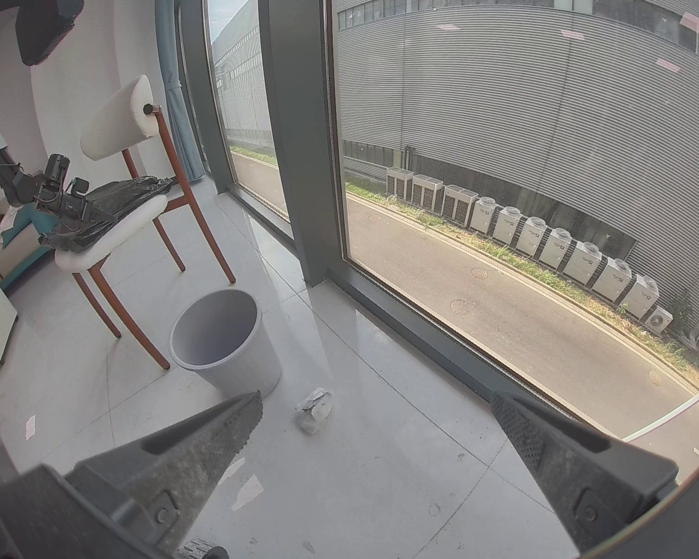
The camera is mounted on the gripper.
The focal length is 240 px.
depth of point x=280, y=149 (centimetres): 60
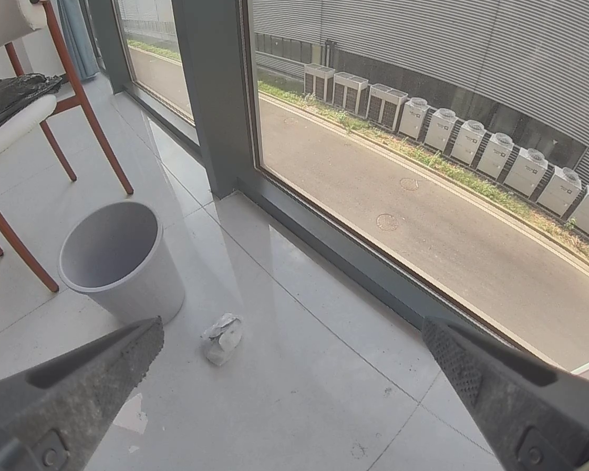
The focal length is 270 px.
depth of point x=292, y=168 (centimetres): 79
